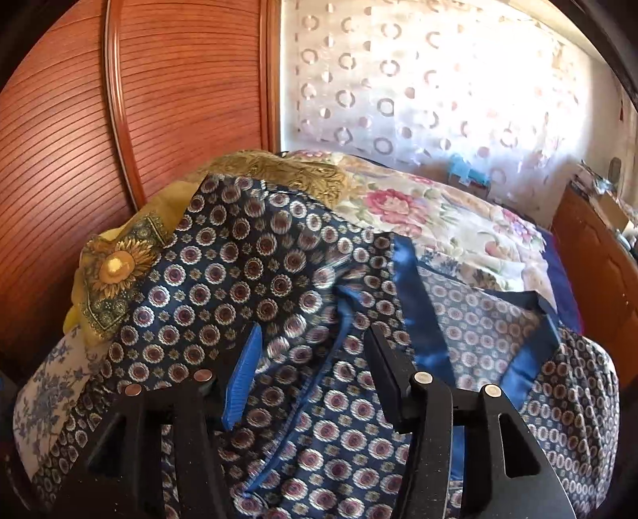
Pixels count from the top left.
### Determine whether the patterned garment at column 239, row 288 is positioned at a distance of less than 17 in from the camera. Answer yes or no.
yes

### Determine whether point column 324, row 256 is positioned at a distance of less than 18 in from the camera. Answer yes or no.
yes

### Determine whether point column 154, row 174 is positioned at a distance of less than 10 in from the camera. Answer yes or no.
no

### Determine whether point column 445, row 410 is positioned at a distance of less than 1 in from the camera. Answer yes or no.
no

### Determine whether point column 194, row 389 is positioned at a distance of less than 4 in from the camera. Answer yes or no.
yes

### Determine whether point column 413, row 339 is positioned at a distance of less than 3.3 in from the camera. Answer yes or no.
no

